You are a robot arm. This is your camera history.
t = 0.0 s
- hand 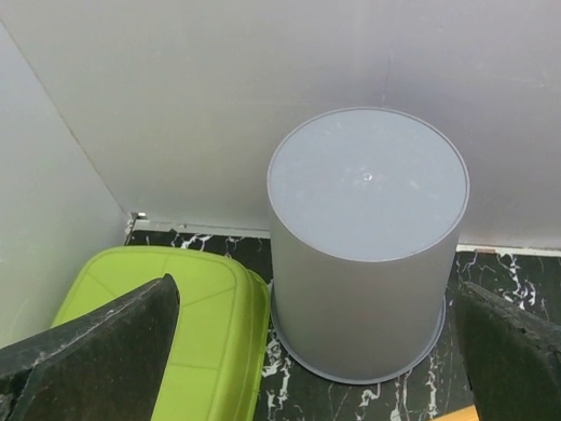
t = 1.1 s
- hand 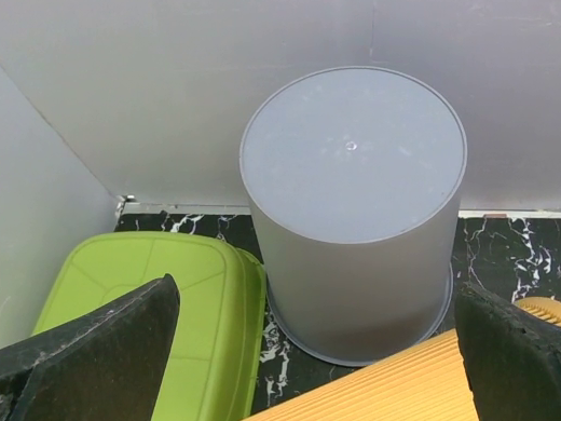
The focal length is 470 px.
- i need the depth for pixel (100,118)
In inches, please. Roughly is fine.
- 24 inches.
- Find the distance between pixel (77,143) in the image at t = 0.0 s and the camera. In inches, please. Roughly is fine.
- 26 inches.
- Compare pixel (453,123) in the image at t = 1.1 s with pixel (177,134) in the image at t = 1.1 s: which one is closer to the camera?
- Pixel (453,123) in the image at t = 1.1 s.
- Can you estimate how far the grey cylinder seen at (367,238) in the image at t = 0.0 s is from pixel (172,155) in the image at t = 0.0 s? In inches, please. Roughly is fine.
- 14 inches.
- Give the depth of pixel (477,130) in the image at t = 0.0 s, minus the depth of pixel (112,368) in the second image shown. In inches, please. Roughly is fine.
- 17 inches.
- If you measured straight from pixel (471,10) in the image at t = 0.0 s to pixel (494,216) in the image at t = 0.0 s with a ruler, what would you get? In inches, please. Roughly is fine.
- 12 inches.
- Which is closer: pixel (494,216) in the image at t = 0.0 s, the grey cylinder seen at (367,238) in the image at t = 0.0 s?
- The grey cylinder seen at (367,238) in the image at t = 0.0 s.
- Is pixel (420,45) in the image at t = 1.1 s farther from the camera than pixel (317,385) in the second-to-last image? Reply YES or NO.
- NO.
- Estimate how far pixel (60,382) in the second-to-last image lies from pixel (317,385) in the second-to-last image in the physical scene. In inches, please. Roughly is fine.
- 22 inches.
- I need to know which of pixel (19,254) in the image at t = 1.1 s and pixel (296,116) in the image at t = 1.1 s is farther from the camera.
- Pixel (19,254) in the image at t = 1.1 s.
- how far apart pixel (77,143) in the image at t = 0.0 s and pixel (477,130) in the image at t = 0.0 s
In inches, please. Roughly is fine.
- 21 inches.
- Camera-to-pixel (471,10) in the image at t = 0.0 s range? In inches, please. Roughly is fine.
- 18 inches.
